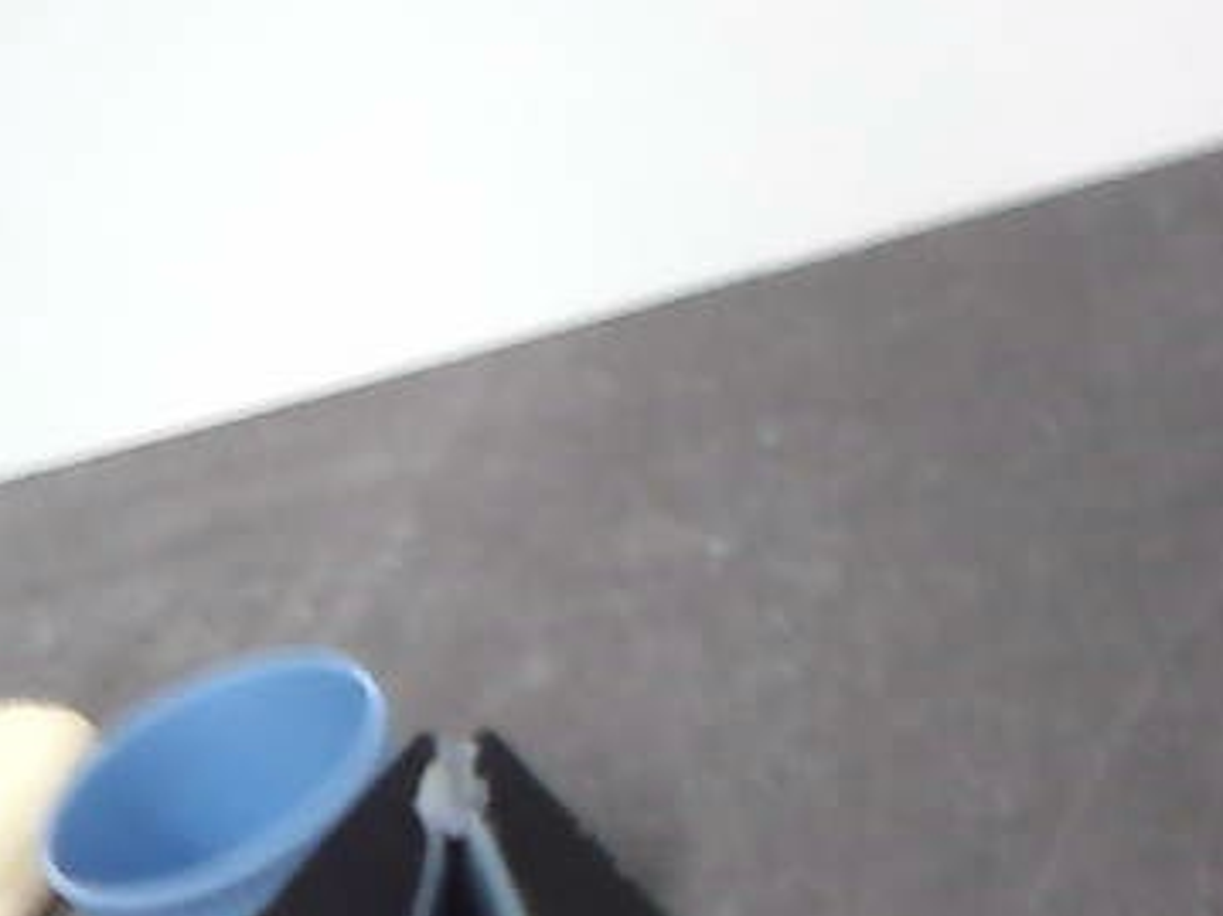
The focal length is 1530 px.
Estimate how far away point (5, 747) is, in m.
0.530
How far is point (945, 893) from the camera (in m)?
0.375
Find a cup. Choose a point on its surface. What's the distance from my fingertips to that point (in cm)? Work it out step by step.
Where the fingertips would meet: at (455, 771), depth ≈ 13.4 cm
Cup: at (212, 805), depth ≈ 38.0 cm
Forward = object depth − fingertip depth = 38.0 − 13.4 = 24.6 cm
Right of the fingertips ≈ -6.0 cm
Down from the fingertips ≈ 5.6 cm
Distance = √(forward² + right² + down²) = √(24.6² + (-6.0)² + 5.6²) = 25.9 cm
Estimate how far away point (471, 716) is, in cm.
52.2
